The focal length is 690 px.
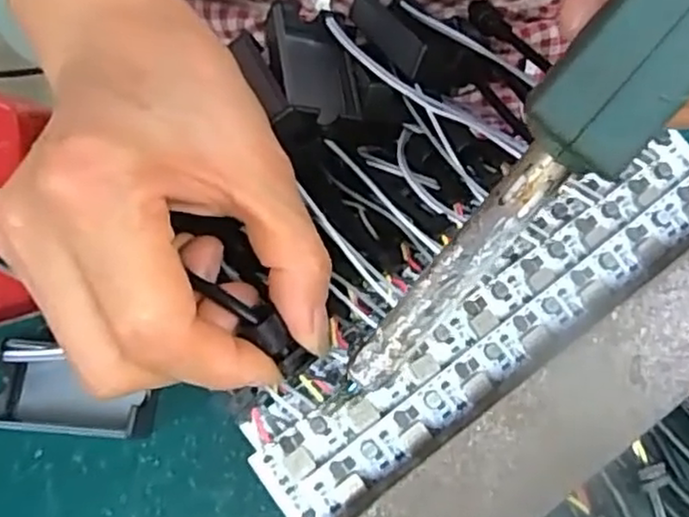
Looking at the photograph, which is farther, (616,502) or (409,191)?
(409,191)

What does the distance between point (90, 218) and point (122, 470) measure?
0.373 ft

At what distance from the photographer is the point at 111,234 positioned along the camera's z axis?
17.9 centimetres

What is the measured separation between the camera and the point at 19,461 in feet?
0.852

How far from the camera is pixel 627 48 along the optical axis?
0.139 m

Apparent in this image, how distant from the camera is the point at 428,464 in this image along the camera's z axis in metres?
0.193

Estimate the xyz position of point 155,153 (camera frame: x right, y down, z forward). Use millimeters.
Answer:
(-48, -27, 189)

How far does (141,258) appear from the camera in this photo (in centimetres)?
18.3

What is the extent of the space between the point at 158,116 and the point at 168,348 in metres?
0.061

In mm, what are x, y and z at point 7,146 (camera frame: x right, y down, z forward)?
(-252, -85, 572)

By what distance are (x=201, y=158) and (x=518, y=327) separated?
0.109 meters

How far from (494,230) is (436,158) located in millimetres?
95

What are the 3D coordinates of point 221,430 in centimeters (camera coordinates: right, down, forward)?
(-4.2, 6.0, 25.3)

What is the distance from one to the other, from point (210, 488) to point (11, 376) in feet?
0.265

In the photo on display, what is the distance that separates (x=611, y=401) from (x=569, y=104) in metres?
0.094

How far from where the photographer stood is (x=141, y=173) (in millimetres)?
183

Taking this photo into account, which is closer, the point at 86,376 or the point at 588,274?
the point at 86,376

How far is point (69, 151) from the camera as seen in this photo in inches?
6.98

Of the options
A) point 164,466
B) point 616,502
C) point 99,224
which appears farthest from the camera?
point 164,466

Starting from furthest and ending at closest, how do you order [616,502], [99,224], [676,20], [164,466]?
1. [164,466]
2. [616,502]
3. [99,224]
4. [676,20]

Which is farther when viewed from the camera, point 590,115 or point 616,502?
point 616,502

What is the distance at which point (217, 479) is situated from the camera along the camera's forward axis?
249 mm

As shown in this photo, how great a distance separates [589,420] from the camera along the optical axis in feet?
0.633
